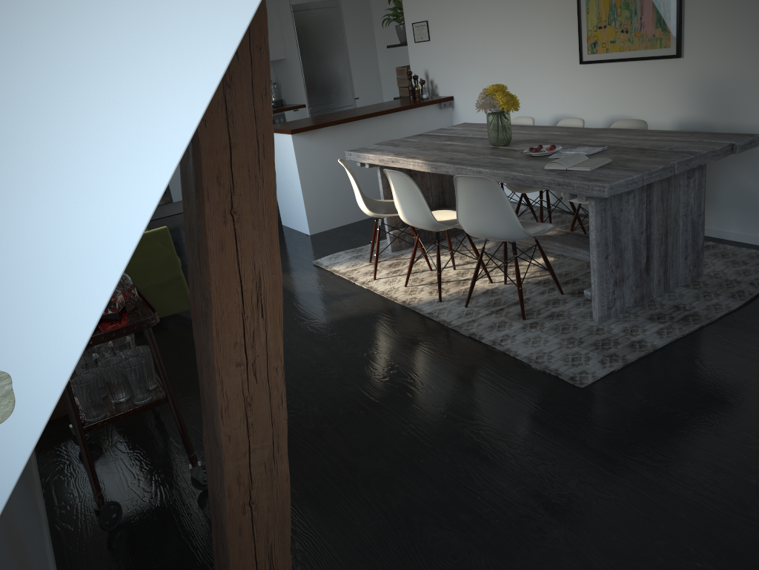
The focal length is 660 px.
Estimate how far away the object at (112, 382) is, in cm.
238.9
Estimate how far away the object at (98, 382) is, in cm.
244.4
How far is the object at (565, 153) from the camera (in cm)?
348.7
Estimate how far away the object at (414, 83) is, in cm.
631.5
